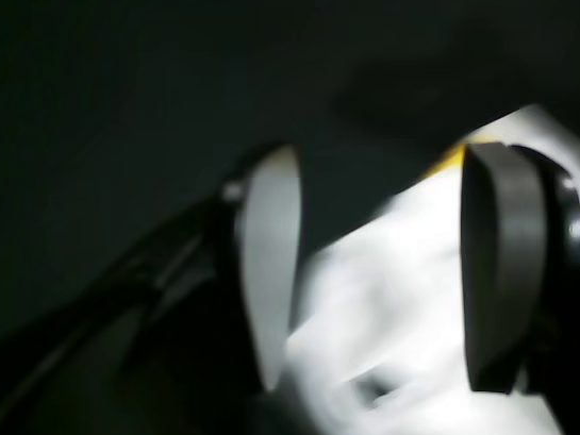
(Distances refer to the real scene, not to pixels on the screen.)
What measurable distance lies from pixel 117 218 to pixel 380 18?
0.678ft

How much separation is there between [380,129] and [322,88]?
1.76 inches

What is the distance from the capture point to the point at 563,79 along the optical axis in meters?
0.370

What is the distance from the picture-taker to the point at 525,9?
0.382 m

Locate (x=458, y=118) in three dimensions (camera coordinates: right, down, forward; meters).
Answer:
(0.110, -0.065, 0.366)

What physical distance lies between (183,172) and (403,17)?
17.6 cm

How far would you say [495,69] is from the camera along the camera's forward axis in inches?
14.66

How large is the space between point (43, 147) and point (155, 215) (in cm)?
7.4

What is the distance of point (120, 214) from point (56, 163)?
0.047m

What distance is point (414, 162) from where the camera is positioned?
368mm

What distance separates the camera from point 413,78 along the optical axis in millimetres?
372

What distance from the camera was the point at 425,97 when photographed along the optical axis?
369 mm

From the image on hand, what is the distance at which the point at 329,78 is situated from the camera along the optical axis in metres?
0.374

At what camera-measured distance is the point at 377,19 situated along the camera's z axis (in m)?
0.381

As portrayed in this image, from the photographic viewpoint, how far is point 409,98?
36.9cm

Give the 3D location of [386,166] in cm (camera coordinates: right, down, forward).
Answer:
(6.3, -3.3, 36.9)

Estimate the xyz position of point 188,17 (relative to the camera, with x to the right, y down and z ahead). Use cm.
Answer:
(-6.1, -12.5, 38.1)

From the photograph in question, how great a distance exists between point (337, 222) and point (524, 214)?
271 millimetres
